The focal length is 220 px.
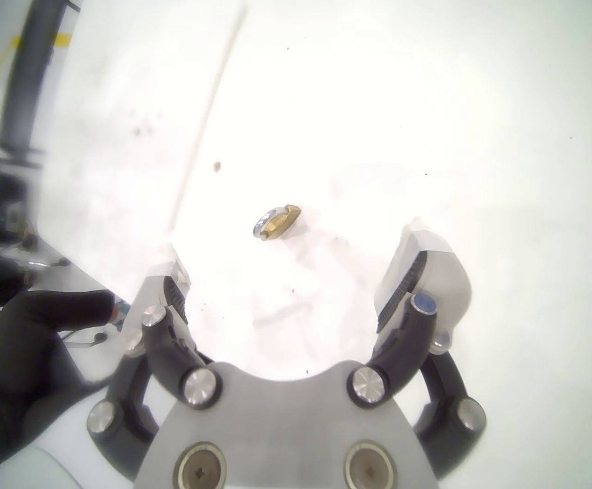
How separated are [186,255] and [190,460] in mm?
284

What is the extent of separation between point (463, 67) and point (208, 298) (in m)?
0.372

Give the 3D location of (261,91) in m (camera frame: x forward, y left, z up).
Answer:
(0.251, 0.037, 0.165)

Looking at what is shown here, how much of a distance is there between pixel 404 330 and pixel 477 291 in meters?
0.181

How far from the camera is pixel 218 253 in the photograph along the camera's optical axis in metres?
0.284

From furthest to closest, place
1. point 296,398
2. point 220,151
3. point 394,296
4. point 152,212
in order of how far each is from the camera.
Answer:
1. point 152,212
2. point 220,151
3. point 394,296
4. point 296,398

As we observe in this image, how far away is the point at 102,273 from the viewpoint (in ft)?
1.175

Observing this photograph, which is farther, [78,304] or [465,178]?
[78,304]

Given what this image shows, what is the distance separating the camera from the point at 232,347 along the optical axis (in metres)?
0.284

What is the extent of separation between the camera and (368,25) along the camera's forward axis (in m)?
0.210

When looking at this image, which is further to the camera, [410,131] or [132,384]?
[410,131]

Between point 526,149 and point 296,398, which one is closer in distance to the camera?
point 296,398

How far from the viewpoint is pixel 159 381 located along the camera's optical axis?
65 millimetres

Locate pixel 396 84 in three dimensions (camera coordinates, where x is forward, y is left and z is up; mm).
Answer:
(207, -99, 145)

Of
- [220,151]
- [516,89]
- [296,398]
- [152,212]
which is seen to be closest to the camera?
[296,398]

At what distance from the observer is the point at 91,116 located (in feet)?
1.123

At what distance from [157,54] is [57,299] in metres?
0.940

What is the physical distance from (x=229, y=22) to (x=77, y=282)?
5.708ft

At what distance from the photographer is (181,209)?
0.297m

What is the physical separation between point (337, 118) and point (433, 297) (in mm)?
204

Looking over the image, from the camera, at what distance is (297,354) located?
0.839ft

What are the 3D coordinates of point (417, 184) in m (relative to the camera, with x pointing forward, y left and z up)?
(0.207, -0.118, 0.048)

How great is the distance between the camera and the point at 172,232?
0.304 meters
